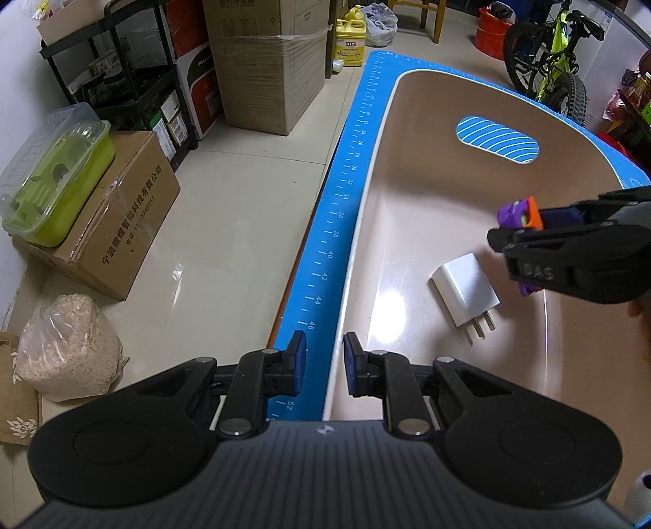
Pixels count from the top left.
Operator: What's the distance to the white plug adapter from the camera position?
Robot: 8.3 in
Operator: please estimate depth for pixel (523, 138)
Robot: 13.4 in
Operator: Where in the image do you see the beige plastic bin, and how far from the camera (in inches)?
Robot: (427, 212), 10.5 in
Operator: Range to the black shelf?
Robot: 22.5 in
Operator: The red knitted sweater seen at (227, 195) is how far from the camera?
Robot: not in view
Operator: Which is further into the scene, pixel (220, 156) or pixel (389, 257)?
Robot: pixel (220, 156)
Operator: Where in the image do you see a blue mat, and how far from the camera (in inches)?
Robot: (338, 212), 10.3 in
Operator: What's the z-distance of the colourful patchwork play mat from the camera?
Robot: no colourful patchwork play mat in this image
